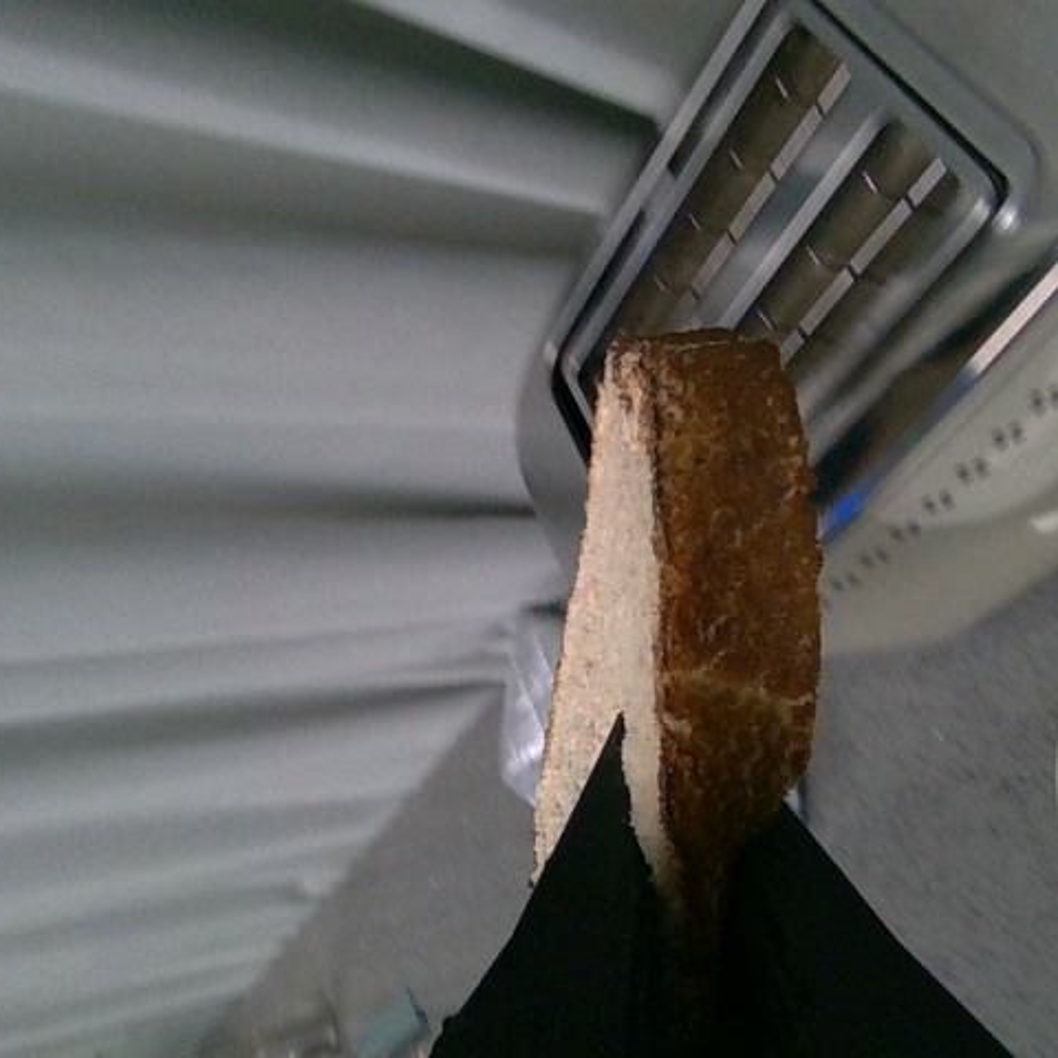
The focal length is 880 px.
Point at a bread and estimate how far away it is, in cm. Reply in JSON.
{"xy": [693, 607], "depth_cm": 7.5}
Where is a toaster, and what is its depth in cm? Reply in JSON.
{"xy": [988, 219], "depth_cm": 20.0}
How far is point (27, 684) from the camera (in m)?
0.48
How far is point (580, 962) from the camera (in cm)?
6.3
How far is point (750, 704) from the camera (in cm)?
7.4
